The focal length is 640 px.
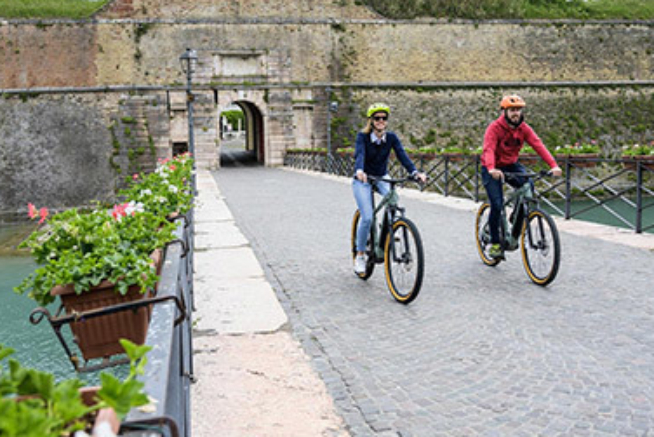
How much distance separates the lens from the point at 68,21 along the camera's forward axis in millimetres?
22326

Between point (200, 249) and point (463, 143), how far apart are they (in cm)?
1872

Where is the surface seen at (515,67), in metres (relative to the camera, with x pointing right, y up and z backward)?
(7.44, 6.00, -25.38)

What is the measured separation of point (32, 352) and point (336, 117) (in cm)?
1895

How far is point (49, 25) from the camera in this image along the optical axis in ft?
72.7

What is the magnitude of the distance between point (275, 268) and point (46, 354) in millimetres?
2693

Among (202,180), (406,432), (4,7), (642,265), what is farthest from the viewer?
(4,7)

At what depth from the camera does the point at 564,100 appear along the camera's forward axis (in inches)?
995

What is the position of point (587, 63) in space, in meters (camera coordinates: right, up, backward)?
(10.30, 6.16, -25.58)

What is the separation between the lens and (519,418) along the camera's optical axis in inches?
118

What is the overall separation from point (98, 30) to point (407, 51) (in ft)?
38.3

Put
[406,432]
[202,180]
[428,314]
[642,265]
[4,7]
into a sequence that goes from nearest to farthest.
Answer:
[406,432] → [428,314] → [642,265] → [202,180] → [4,7]

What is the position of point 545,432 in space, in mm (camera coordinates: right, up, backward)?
(947, -927, -2872)

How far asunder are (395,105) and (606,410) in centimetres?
2241

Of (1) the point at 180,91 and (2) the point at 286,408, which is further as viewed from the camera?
(1) the point at 180,91

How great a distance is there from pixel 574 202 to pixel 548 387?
72.3ft

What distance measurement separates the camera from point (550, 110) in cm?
2516

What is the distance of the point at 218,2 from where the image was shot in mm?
24278

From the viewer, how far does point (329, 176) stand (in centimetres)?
1831

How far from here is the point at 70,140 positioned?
22.2m

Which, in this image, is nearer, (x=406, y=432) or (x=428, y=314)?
(x=406, y=432)

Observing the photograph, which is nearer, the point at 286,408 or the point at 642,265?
the point at 286,408

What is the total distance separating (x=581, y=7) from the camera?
27213 mm
